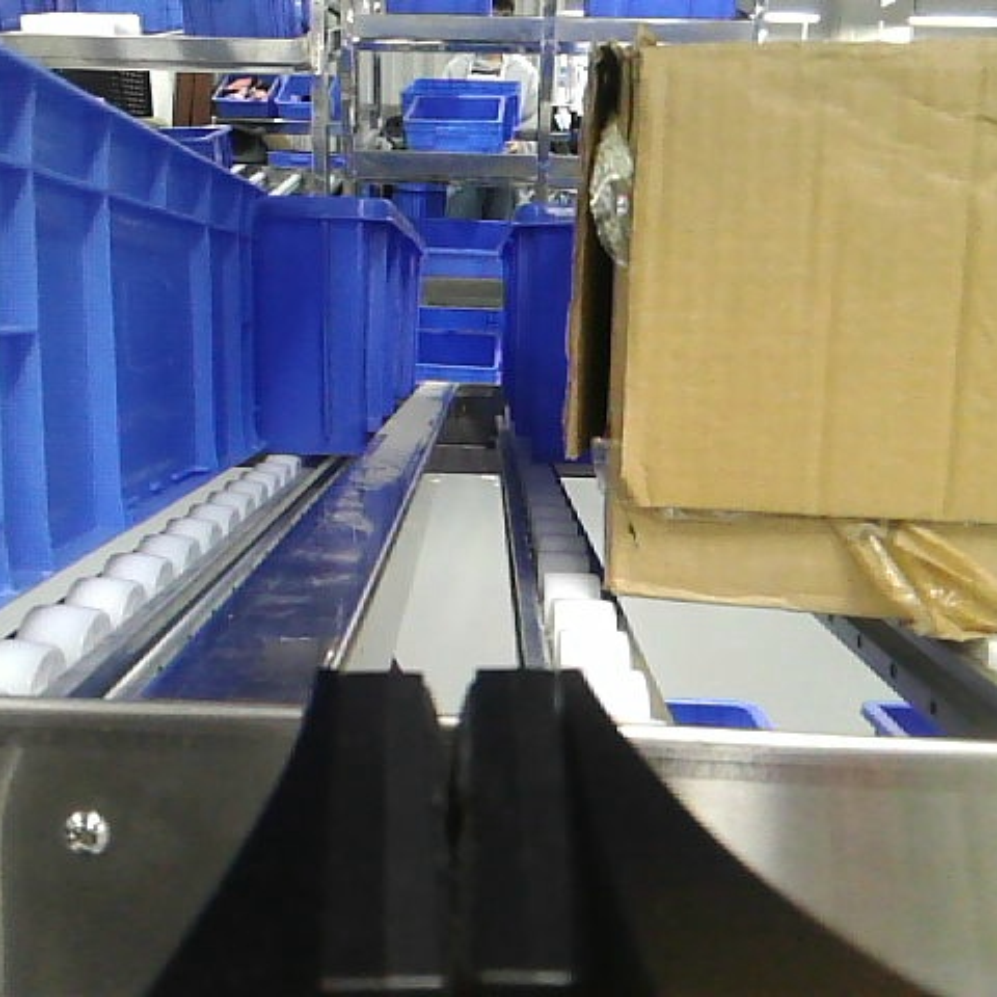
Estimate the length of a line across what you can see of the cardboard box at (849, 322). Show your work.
Physical size: about 19.6 cm
Opposite edges: (849, 44), (849, 613)
Size in pixels = 613 - 44 = 569 px
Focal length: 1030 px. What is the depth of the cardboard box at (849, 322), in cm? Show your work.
Depth = focal length * physical size / size in pixels = 1030 * 19.6 / 569 = 35.5 cm
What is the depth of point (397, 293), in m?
0.937
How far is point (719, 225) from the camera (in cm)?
32.7
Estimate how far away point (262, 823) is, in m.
0.087
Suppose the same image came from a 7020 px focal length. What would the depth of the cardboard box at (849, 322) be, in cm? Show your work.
Depth = focal length * physical size / size in pixels = 7020 * 19.6 / 569 = 241.8 cm
